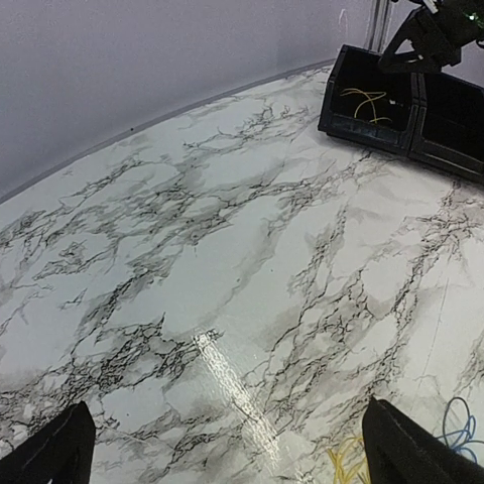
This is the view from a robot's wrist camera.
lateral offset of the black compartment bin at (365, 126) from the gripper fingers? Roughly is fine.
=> Just about 17 centimeters to the right.
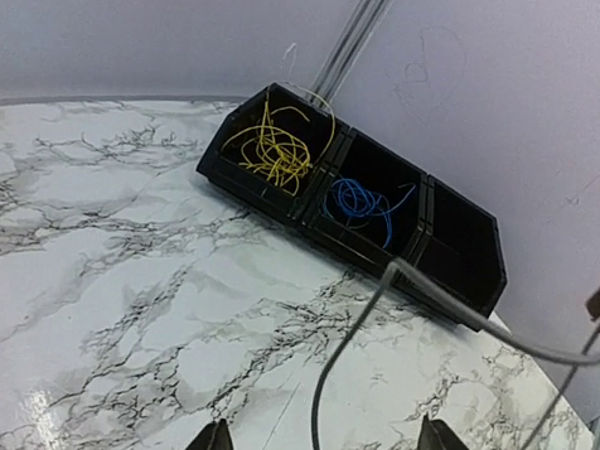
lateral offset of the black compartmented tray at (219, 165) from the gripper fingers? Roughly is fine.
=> Just about 11 centimeters to the left.
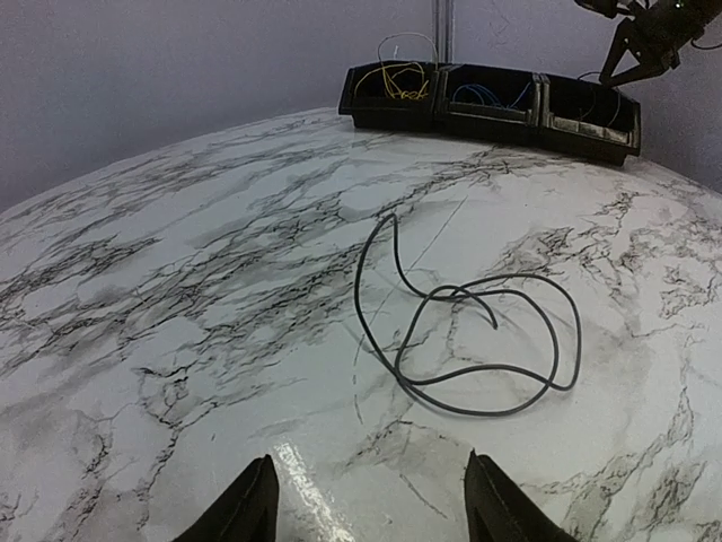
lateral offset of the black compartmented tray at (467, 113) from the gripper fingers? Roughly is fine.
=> Just about 11 centimeters to the right.
